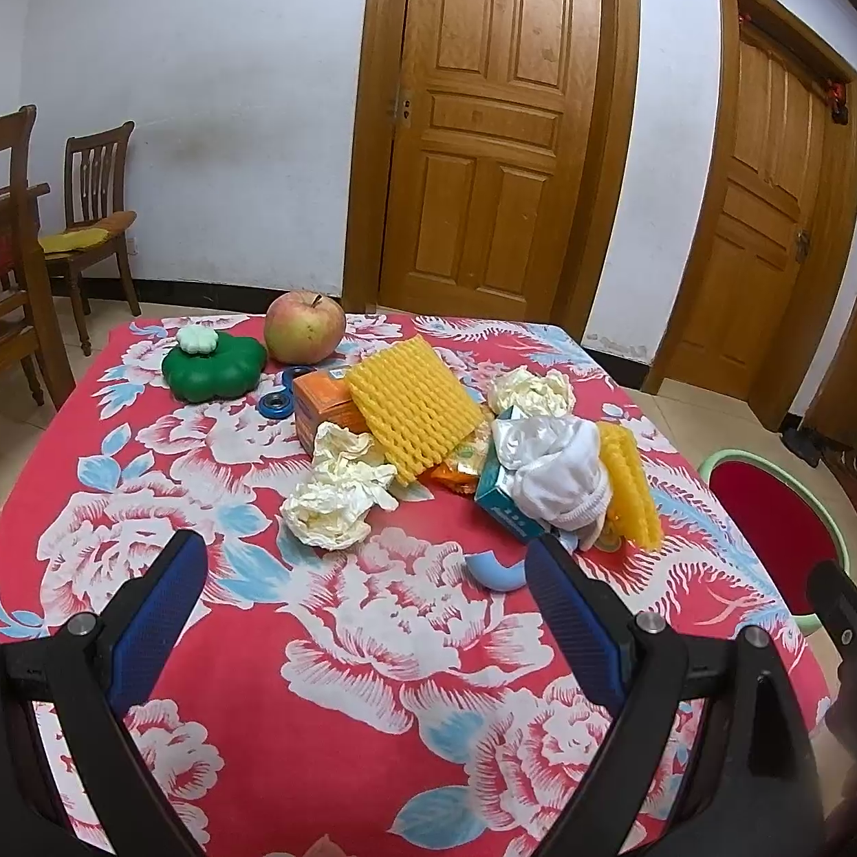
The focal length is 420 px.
the orange box @ (322, 395) depth (from camera) (mm) ... 261
farther one between the apple @ (306, 324) and the teal box @ (494, 485) ... apple
straight-line distance the apple @ (306, 324) to the orange box @ (322, 395) (mm) ... 112
